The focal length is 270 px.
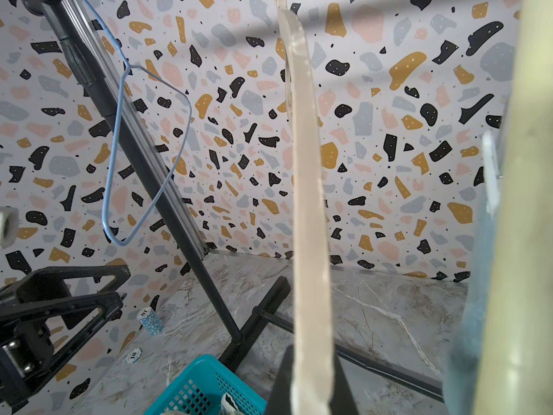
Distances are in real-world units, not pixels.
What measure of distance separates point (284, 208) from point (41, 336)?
23.84 inches

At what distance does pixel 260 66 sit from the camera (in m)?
0.61

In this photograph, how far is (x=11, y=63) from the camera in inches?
26.37

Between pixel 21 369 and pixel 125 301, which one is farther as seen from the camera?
pixel 125 301

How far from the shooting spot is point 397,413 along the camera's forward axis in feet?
1.56

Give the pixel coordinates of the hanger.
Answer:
(307, 213)

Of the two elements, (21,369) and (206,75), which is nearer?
(21,369)

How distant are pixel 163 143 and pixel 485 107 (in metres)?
0.84

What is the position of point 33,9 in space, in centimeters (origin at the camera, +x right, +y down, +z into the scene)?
(-30.2, -23.3, 38.3)

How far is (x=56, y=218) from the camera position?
748mm

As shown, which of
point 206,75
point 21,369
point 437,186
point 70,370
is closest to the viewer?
point 21,369

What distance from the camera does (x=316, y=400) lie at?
0.07 meters

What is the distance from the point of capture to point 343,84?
54.5 centimetres

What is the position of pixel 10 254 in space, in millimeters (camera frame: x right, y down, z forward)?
(-578, 96, 685)

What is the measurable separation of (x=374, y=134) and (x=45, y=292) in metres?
0.56

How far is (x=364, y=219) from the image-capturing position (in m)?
0.69

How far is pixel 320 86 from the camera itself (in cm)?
57.0

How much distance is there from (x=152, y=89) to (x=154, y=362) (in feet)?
2.18
